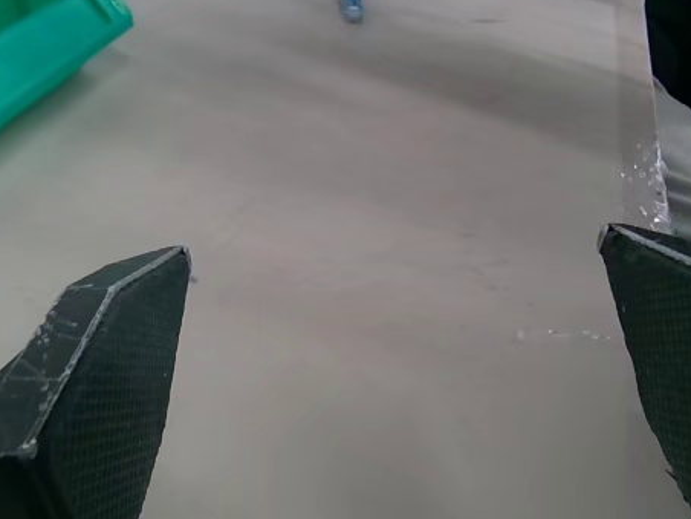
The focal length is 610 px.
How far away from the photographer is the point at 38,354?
64 mm

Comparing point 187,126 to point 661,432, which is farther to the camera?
point 187,126

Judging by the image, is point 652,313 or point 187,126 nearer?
point 652,313

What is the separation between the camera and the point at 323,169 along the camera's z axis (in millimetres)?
255

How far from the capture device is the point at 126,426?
73 mm

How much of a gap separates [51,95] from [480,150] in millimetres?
201

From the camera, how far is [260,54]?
319 millimetres

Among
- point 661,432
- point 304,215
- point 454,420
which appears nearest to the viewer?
point 661,432

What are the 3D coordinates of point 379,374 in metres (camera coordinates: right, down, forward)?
(0.010, 0.035, 0.187)

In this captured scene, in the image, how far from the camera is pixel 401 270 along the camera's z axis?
0.723ft

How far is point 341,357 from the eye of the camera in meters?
0.190

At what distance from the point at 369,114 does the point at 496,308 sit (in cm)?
12.3

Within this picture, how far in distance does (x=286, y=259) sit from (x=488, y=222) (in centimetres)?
8.5

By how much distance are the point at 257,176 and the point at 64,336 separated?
18.6 centimetres

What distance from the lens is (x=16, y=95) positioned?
0.234 meters

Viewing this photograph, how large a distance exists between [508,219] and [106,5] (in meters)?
0.203

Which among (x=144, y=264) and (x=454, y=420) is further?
(x=454, y=420)

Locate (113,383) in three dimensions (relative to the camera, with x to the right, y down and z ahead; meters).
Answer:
(-0.027, 0.014, 0.070)

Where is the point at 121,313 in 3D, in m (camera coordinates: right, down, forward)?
(-0.027, 0.006, 0.073)

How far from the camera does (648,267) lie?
8.3 centimetres

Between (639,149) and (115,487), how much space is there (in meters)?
0.300

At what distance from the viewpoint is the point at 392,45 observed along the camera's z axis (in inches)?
13.51

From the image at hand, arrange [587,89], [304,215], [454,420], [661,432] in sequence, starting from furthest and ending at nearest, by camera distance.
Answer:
[587,89]
[304,215]
[454,420]
[661,432]
